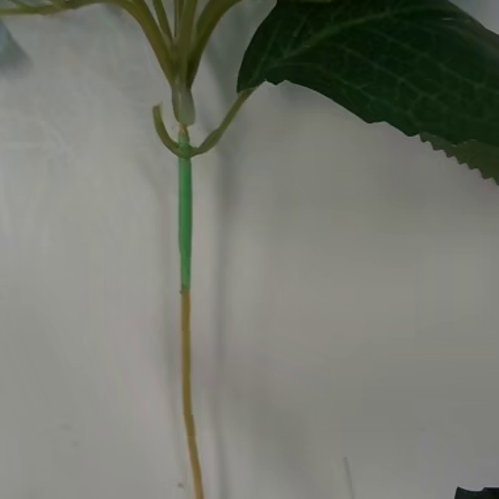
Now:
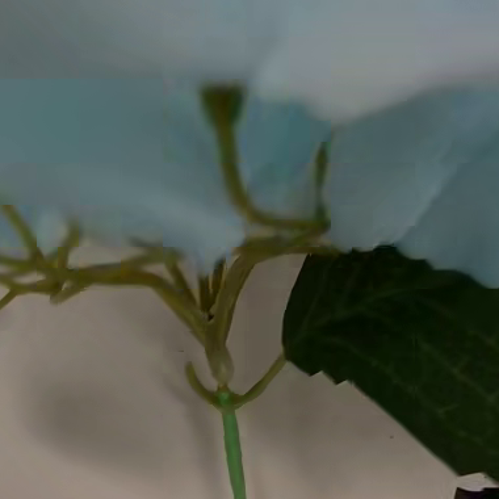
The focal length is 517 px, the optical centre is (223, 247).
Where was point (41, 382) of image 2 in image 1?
[18, 126]
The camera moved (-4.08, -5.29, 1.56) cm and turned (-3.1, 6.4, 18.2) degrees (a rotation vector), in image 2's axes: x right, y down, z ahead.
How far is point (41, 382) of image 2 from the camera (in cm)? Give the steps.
In image 1: (18, 126)
Lens distortion: small
With the camera's turn undone = (18, 126) rotated by (3.1, -6.4, -18.2) degrees = (-89, 174)
Shift in y = 174 - 382 = -208 px
Pixels from centre = 174 - 247 = -73 px
Depth = (focal length * move down - pixels from centre * move ahead) / shift = (517 * (-5.29) - (-73) * 1.56) / (-208) = (-2734.93 - (-113.88)) / (-208) = -2621.05 / (-208) = 12.6 cm
